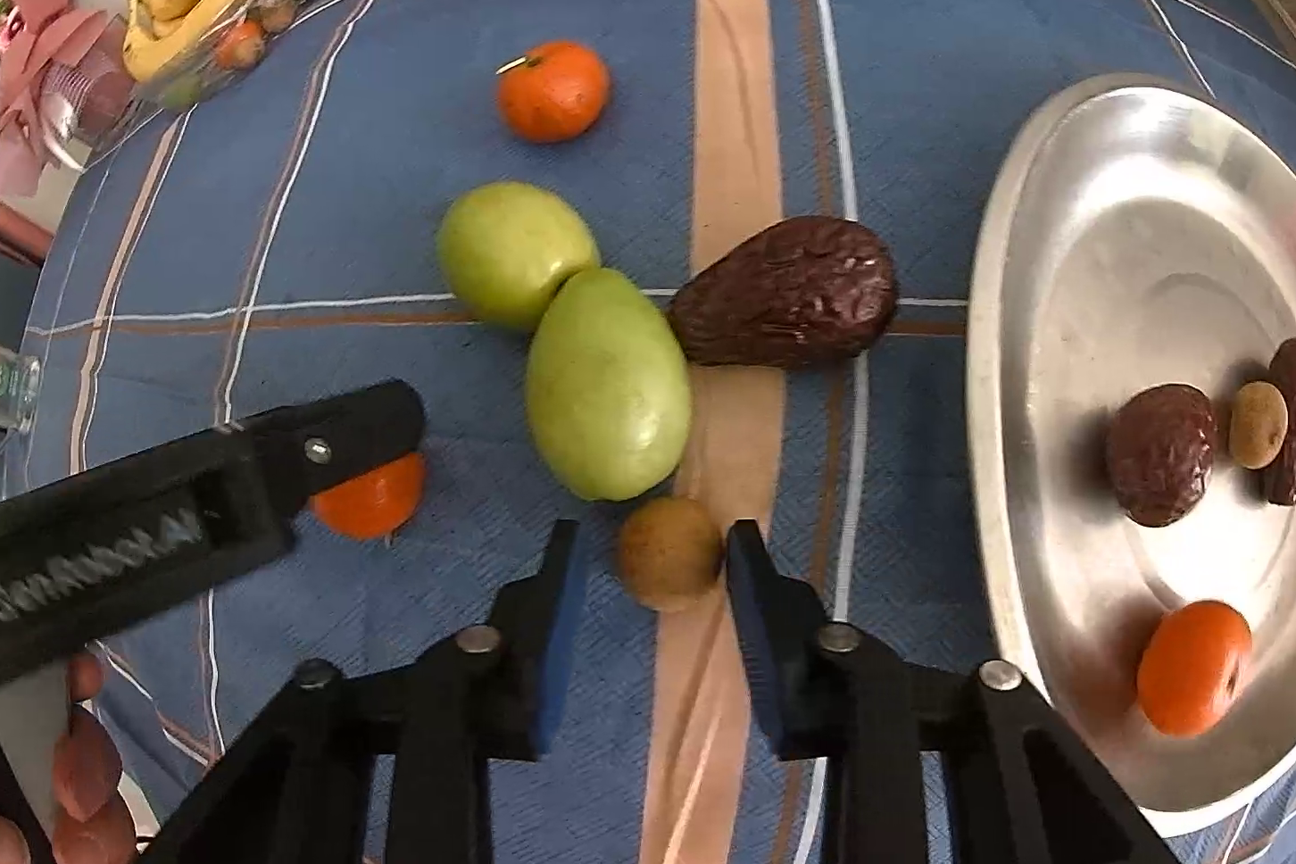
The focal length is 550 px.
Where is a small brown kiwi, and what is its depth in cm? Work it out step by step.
Pixel: (671, 561)
Endpoints: (625, 587), (714, 518)
Span in pixels = √((714 − 625)² + (587 − 518)²) = 113 px
Real span ≈ 2.7 cm
Distance from the camera = focal length × real span ÷ span in pixels = 550 × 2.7 ÷ 113 = 13.1 cm
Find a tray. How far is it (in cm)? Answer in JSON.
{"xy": [1100, 283], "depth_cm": 12.4}
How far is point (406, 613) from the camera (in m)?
0.149
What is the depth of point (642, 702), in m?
0.130
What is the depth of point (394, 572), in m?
0.153
